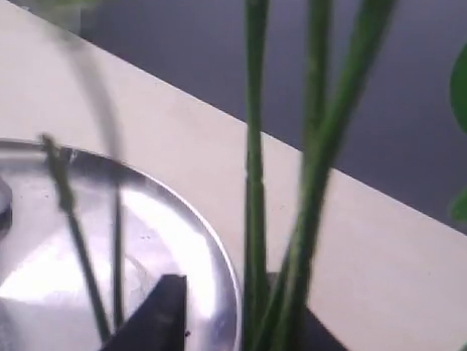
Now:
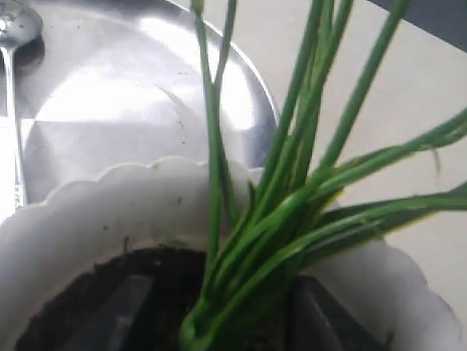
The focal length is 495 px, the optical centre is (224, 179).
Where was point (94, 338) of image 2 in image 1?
on the gripper
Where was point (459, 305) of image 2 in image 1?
out of view
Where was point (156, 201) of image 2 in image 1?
out of view
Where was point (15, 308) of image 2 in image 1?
out of view
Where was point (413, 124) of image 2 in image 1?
[376, 266]
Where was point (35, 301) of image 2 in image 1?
out of view
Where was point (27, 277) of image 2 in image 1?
out of view
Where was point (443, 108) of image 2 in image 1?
[403, 249]
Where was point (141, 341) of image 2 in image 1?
on the gripper
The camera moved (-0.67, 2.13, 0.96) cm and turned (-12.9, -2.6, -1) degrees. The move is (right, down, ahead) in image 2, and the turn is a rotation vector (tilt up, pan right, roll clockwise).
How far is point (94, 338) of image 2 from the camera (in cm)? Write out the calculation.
Match in image 1: it moves with the camera, so can't triangulate
Depth: about 8.6 cm
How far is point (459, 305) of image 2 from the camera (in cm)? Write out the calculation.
Match in image 1: out of view, so can't triangulate
Depth: about 24.7 cm
